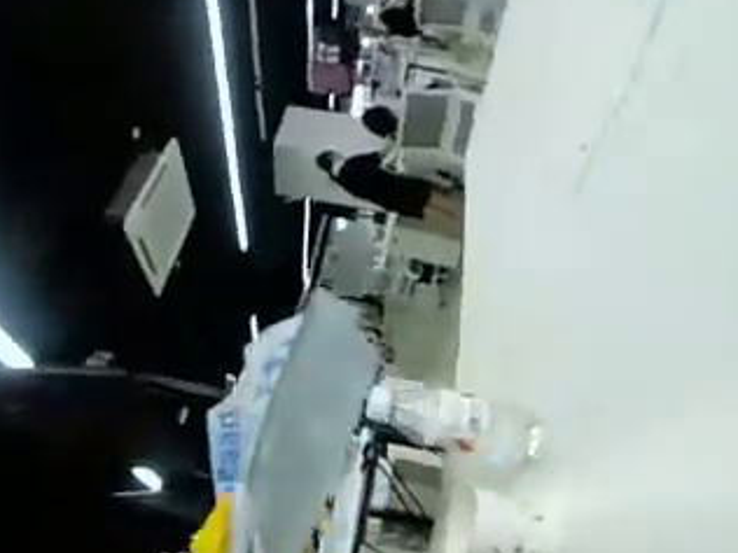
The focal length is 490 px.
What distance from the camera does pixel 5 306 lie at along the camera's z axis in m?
2.172

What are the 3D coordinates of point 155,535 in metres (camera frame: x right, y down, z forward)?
(-2.081, 2.611, 4.082)

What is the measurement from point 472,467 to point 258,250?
5.584m

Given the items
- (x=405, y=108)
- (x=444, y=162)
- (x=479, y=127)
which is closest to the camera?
(x=479, y=127)

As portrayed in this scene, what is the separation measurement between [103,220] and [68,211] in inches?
15.17

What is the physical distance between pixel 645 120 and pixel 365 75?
12.136 feet

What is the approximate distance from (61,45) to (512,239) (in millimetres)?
2636

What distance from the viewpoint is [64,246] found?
261.1cm

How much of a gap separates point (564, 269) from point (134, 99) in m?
3.251

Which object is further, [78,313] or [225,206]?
[225,206]

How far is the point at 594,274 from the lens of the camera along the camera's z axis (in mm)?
430

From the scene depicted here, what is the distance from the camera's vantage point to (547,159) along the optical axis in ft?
2.001

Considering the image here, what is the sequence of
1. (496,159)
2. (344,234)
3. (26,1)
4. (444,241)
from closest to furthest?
(496,159), (26,1), (444,241), (344,234)

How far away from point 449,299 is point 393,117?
2223 millimetres

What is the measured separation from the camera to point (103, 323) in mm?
3227

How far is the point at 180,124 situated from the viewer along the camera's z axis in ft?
11.961

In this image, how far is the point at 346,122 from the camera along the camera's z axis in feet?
19.349

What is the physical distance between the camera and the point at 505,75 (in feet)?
2.920

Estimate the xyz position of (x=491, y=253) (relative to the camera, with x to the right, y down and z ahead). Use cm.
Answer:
(21.3, -4.4, 83.0)

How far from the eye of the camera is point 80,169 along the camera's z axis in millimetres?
2592

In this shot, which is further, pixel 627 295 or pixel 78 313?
pixel 78 313

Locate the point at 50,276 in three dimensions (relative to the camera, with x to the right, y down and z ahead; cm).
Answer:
(-190.7, -5.5, 251.7)

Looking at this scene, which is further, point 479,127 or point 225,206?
point 225,206
